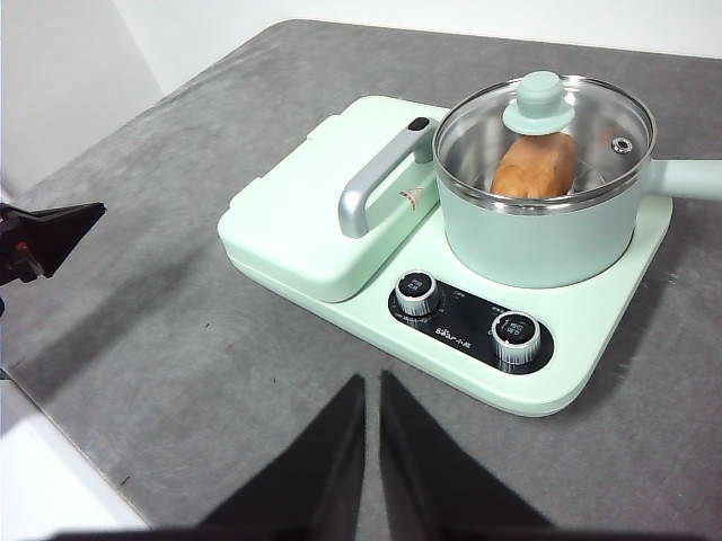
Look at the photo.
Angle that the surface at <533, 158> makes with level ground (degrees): 15 deg
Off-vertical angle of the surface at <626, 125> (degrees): 76 deg
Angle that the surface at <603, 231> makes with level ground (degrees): 89 deg
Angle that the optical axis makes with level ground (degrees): 46 deg
